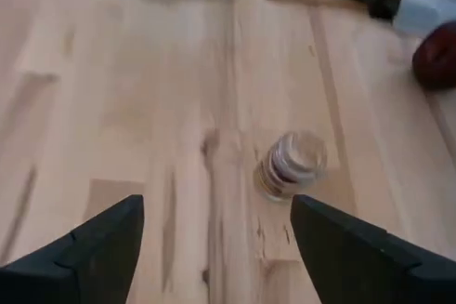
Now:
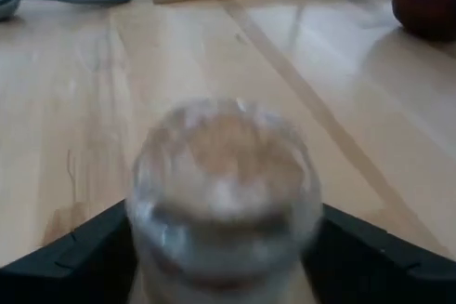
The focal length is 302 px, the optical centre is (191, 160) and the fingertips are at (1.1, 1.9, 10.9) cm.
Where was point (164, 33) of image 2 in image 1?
[266, 28]
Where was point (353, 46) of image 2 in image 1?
[374, 75]
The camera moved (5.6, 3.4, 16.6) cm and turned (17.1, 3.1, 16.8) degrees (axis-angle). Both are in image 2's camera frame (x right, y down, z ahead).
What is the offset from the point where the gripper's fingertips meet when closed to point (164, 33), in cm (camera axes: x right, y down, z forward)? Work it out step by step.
Same point in image 1: (266, 28)
Lens distortion: small
With the camera's turn undone = (266, 28) rotated by (-17.1, -3.1, -16.8) degrees = (218, 113)
Disparity in y = 113 - 33 = 80 px
Pixels from centre = 113 - 160 = -47 px
Depth = (focal length * move down - pixels from centre * move ahead) / disparity = (302 * 3.4 - (-47) * 16.6) / 80 = (1026.8 - (-780.2)) / 80 = 1807 / 80 = 22.6 cm
Right of the camera = (x - centre x) * depth / focal length = (164 - 191) * 22.6 / 302 = -2.0 cm
Down from the camera = (y - centre y) * depth / focal length = (33 - 160) * 22.6 / 302 = -9.5 cm
From the fingertips = (right, down, depth) - fingertips = (-2.0, -9.5, 22.6) - (1.1, 1.9, 10.9) = (-3.1, -11.4, 11.7) cm
Between the fingers? no
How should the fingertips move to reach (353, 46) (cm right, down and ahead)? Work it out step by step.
Same point in image 1: (374, 75)
Lens distortion: small
With the camera's turn undone = (374, 75) rotated by (-17.1, -3.1, -16.8) degrees = (326, 125)
Disparity in y = 125 - 46 = 79 px
Pixels from centre = 125 - 160 = -35 px
Depth = (focal length * move down - pixels from centre * move ahead) / disparity = (302 * 3.4 - (-35) * 16.6) / 79 = (1026.8 - (-581)) / 79 = 1607.8 / 79 = 20.4 cm
Right of the camera = (x - centre x) * depth / focal length = (353 - 191) * 20.4 / 302 = 10.9 cm
Down from the camera = (y - centre y) * depth / focal length = (46 - 160) * 20.4 / 302 = -7.7 cm
From the fingertips = (right, down, depth) - fingertips = (10.9, -7.7, 20.4) - (1.1, 1.9, 10.9) = (9.8, -9.6, 9.5) cm
Between the fingers? no
